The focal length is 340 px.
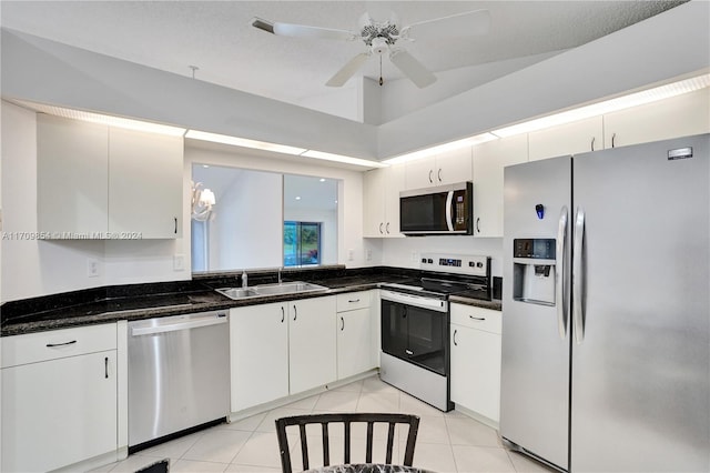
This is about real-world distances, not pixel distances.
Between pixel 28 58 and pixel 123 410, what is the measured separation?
207 centimetres

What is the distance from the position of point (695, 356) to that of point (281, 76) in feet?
11.5

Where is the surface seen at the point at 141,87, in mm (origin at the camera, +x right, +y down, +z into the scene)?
(-1356, -948, 2156)

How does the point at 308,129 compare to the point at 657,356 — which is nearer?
the point at 657,356

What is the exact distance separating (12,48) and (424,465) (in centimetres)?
328

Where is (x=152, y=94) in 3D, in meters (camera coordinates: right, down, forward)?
(-1.31, -0.91, 2.20)

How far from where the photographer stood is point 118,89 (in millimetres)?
2076

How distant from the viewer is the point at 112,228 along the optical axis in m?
2.26

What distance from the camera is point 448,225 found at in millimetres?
2887

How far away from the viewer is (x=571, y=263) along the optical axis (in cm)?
185

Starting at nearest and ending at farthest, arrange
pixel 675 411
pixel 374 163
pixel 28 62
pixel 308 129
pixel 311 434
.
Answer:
pixel 675 411, pixel 28 62, pixel 311 434, pixel 308 129, pixel 374 163

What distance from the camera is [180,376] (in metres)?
2.26

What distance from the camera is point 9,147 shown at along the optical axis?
1901 millimetres

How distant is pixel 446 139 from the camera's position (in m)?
2.75

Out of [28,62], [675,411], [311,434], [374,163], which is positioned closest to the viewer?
[675,411]

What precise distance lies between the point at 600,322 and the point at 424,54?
238cm

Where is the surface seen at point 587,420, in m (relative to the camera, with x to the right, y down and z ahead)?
(1.23, 0.97, 1.80)

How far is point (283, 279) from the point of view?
3.38 meters

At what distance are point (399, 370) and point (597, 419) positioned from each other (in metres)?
1.57

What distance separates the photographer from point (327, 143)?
3.04 meters

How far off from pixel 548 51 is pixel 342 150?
184 cm

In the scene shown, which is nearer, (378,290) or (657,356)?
(657,356)

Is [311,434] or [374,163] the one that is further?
[374,163]
